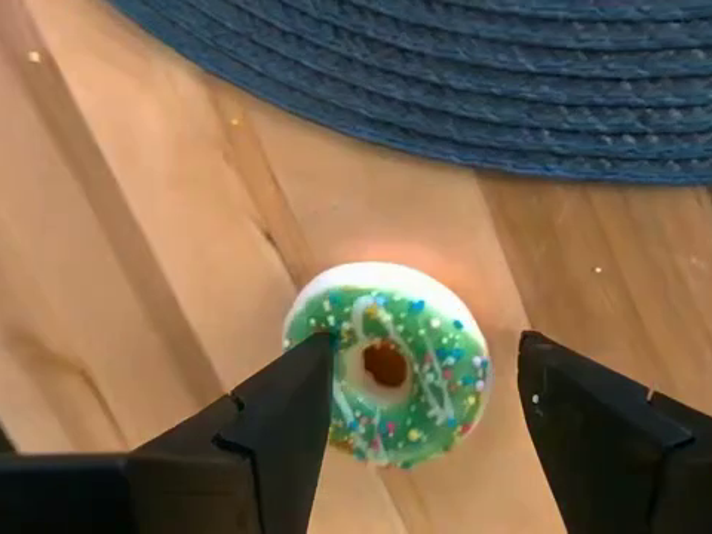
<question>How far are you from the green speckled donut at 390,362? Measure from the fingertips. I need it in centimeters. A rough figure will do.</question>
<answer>About 1 centimeter</answer>
